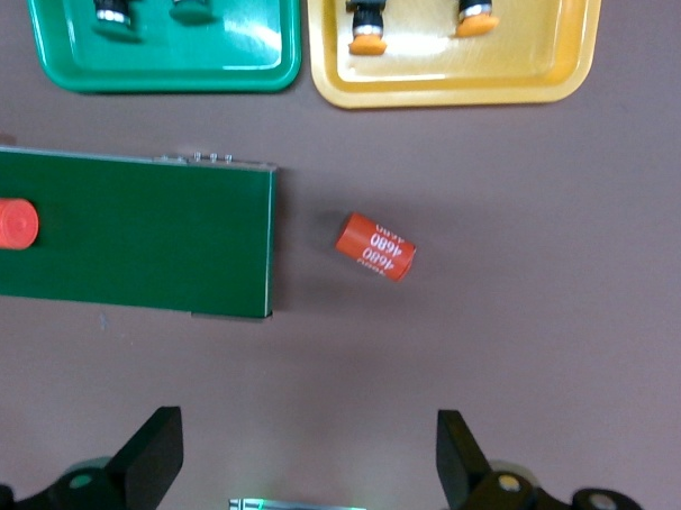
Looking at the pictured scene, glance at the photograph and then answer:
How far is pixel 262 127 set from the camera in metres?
0.459

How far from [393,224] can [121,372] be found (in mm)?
393

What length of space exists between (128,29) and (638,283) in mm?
611

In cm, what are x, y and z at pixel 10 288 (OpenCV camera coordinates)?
(-33.7, 3.4, 44.0)

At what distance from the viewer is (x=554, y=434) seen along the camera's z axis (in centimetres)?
57.0

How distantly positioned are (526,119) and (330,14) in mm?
223

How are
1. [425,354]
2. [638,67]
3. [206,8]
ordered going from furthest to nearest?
1. [425,354]
2. [638,67]
3. [206,8]

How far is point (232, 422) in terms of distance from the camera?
1.885ft

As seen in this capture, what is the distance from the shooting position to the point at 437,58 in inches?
17.12

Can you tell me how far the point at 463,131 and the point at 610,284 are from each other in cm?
25.4

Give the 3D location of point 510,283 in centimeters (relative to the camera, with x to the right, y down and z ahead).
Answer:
(19.9, 3.4, 50.6)

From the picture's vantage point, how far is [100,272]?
43.5cm

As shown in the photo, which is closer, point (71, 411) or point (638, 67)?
point (638, 67)

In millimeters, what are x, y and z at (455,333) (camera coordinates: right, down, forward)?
(140, 95, 528)

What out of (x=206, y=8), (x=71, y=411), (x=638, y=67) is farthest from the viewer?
(x=71, y=411)

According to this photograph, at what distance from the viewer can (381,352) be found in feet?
1.762

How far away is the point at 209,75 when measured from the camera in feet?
1.418

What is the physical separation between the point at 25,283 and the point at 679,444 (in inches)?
32.11

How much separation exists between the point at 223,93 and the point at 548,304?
1.433 feet

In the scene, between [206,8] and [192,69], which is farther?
[192,69]

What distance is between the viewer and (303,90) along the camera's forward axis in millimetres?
446

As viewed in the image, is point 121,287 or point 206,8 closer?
point 206,8

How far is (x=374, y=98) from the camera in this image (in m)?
0.425
